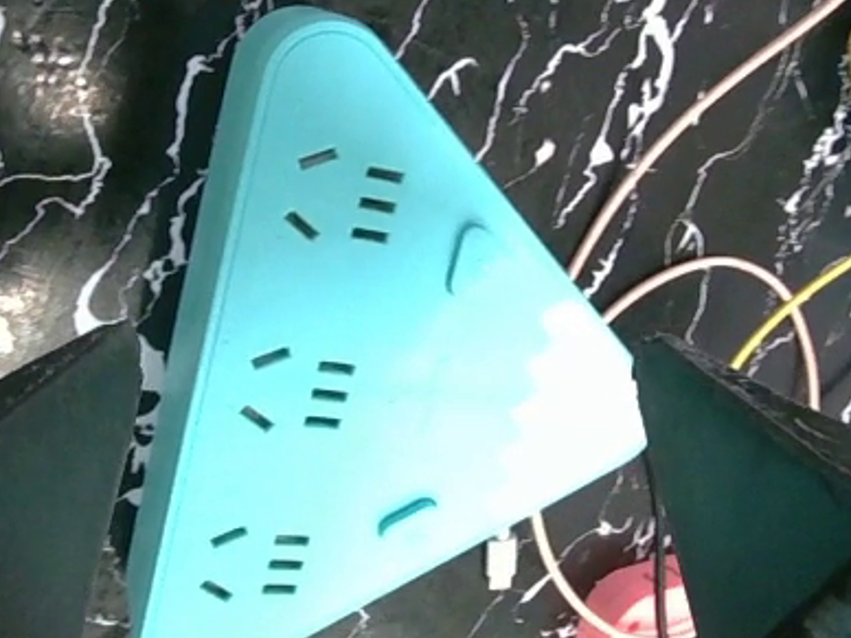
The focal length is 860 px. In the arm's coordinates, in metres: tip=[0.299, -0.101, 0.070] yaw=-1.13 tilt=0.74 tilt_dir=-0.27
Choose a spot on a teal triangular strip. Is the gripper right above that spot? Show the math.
Teal triangular strip: pixel (354, 406)
Going straight down, the gripper lands at: (321, 294)
Offset right in the image ~ 0.007 m
Offset up in the image ~ -0.028 m
Image right, in the arm's axes = (cos(yaw), sin(yaw)) = (cos(-1.13), sin(-1.13)) = (0.427, -0.904)
Image up, in the arm's axes = (-sin(yaw), cos(yaw)) = (0.904, 0.427)
Move = offset right * image right + offset up * image up = 0.007 * (0.427, -0.904) + (-0.028) * (0.904, 0.427) = (-0.022, -0.018) m
New position = tip + move = (0.299, -0.101) + (-0.022, -0.018) = (0.277, -0.119) m
Length of the move = sqrt((-0.022)**2 + (-0.018)**2) = 0.028 m
Lined up (within 0.02 m)? 0.028 >= 0.02, so no
